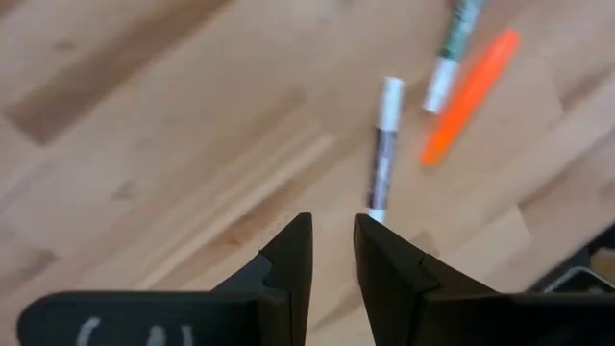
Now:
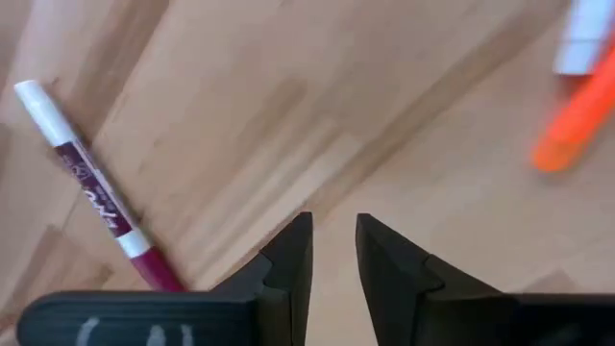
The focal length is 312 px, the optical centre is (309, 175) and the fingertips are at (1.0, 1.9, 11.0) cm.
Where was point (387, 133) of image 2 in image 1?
[355, 134]
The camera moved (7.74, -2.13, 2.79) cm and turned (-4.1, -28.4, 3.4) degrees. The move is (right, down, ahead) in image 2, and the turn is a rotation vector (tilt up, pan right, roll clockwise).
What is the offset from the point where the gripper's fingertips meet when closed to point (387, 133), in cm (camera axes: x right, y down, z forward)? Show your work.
In image 1: (355, 134)
Lens distortion: small
With the camera's turn undone = (355, 134) rotated by (4.1, 28.4, -3.4) degrees = (540, 89)
Shift in x = 540 − 387 = 153 px
Pixels from centre = 540 − 309 = 231 px
Depth = (focal length × move right − pixels from centre × move ahead) ÷ shift = (312 × 7.74 − 231 × 2.79) ÷ 153 = (2414.88 − 644.49) ÷ 153 = 1770.39 ÷ 153 = 11.6 cm
Right of the camera = (x − centre x) × depth ÷ focal length = (387 − 309) × 11.6 ÷ 312 = 2.9 cm
Down from the camera = (y − centre y) × depth ÷ focal length = (133 − 175) × 11.6 ÷ 312 = -1.6 cm
Offset = (right, down, depth) − fingertips = (2.9, -1.6, 11.6) − (1.0, 1.9, 11.0) = (1.9, -3.5, 0.6) cm
If I closed now, would that point be between the fingertips? no
